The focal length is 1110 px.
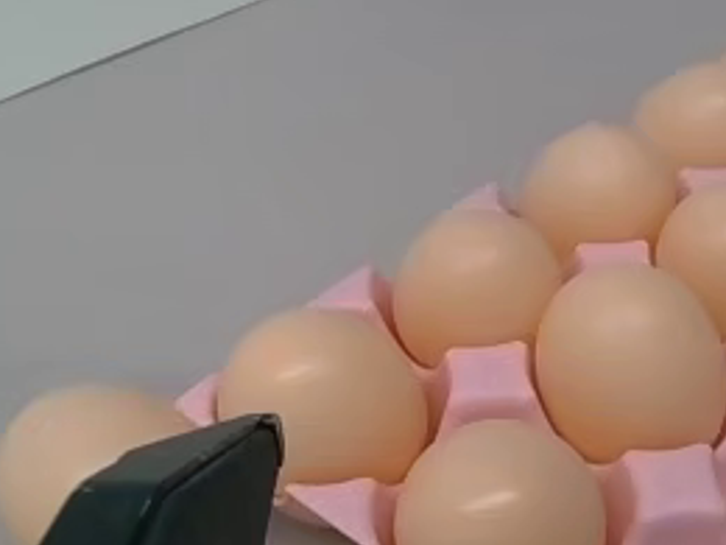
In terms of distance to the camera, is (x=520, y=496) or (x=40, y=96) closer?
(x=520, y=496)

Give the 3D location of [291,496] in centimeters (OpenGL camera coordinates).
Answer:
(-1.3, -4.1, -20.3)

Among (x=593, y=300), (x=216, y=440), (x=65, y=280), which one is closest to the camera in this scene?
(x=216, y=440)

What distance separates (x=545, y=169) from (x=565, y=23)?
7.10 inches

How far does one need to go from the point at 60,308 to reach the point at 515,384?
0.419 ft

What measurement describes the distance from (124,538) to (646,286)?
0.522 feet

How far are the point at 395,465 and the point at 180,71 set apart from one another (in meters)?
0.22

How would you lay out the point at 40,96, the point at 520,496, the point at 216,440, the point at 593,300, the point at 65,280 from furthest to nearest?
1. the point at 40,96
2. the point at 65,280
3. the point at 593,300
4. the point at 520,496
5. the point at 216,440

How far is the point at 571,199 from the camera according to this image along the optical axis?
0.26 m

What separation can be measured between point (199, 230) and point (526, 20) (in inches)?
6.89

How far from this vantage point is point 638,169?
25.7cm

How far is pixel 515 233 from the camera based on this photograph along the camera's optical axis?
0.780 feet

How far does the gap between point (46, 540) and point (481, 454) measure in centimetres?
12.0

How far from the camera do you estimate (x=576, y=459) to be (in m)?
0.19

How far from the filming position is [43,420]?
0.685 ft

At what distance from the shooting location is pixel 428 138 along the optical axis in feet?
1.17

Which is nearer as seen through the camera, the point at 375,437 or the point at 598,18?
the point at 375,437

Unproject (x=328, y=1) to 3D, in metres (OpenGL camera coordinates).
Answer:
(-0.012, 0.102, -0.438)

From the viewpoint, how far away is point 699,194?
0.24 m

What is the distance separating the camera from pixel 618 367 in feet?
0.68

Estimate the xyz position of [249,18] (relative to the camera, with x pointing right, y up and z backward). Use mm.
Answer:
(-40, 92, -426)

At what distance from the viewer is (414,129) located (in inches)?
14.13
